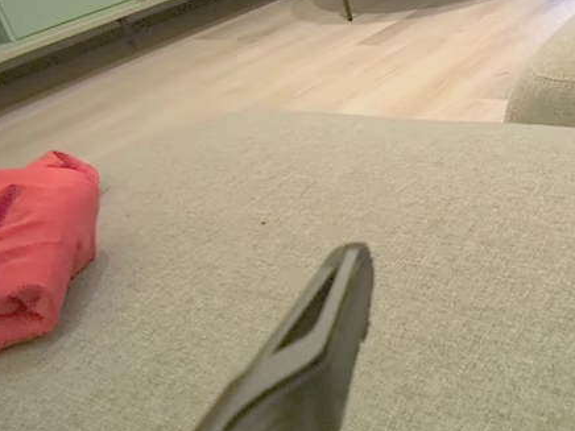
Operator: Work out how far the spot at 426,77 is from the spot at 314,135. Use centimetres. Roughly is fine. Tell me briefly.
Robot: The straight-line distance between the spot at 426,77 and the spot at 314,135 is 107 centimetres.
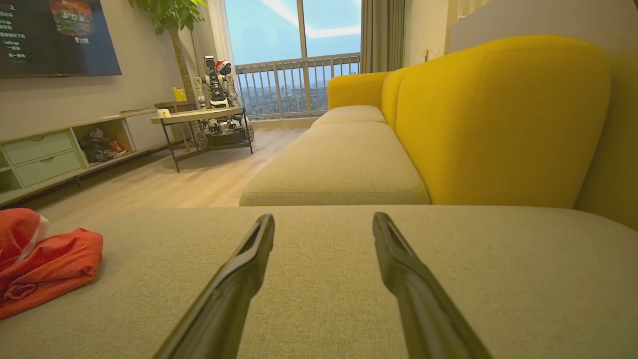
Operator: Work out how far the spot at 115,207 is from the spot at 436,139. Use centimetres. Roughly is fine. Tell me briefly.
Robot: The straight-line distance between the spot at 115,207 and the spot at 436,139 is 178 centimetres.
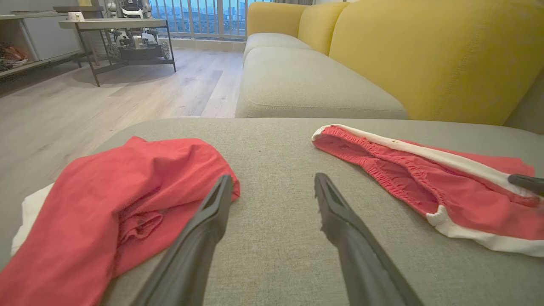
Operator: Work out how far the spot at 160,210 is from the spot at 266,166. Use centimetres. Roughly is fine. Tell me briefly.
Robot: The straight-line distance between the spot at 160,210 and the spot at 266,166 is 14 centimetres.
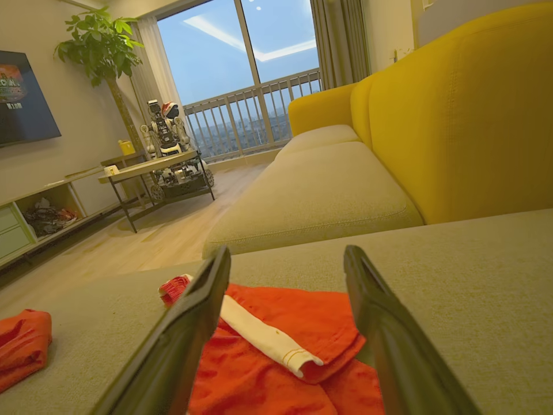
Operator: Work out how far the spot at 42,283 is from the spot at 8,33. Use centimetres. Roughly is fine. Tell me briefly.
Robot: The straight-line distance between the spot at 42,283 and the spot at 8,33 is 181 centimetres.
